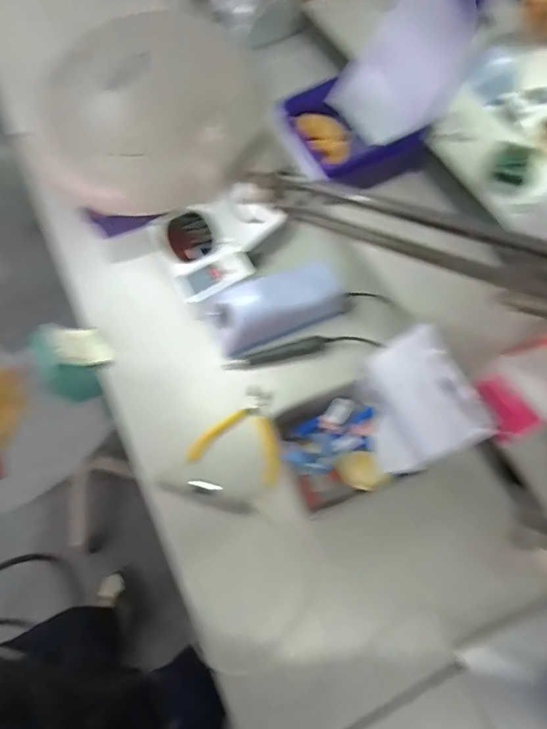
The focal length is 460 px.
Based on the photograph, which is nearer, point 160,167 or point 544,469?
point 160,167

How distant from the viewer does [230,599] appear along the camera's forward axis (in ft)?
2.024

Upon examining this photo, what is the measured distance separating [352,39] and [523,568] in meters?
1.018

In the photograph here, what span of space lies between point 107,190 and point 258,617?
1.787 feet

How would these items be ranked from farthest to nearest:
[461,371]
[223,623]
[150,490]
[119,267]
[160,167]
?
[119,267], [150,490], [223,623], [461,371], [160,167]

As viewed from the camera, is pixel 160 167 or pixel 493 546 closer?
pixel 160 167

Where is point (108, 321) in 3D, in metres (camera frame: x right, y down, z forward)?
(-0.293, -0.076, 0.813)

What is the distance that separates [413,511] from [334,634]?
7.88 inches

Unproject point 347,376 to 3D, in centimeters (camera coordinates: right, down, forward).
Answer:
(11.5, 1.9, 71.0)

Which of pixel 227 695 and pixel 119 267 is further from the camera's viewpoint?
pixel 119 267

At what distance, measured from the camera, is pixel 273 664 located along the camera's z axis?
567 millimetres

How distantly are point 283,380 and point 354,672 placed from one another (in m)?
0.400

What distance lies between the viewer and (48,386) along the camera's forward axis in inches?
28.07

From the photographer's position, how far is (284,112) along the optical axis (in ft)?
2.214

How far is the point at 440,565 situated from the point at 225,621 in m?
0.300

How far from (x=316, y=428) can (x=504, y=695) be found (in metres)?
0.379

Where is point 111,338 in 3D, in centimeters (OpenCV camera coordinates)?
(-28.4, -4.5, 80.2)

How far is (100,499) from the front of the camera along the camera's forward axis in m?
1.483

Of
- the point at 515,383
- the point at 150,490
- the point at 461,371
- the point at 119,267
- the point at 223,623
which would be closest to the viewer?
the point at 515,383

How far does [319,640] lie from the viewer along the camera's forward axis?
0.581 m

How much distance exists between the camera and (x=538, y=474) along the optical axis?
1.764 ft

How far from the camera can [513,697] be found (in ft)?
1.710

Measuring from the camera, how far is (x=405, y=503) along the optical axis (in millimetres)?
671
